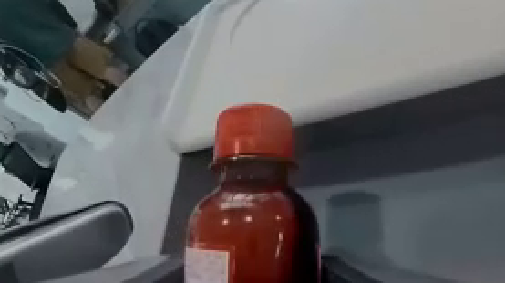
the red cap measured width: 0.6 in
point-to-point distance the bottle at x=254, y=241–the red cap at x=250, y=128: 1.3 in
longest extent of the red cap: 1.0 in
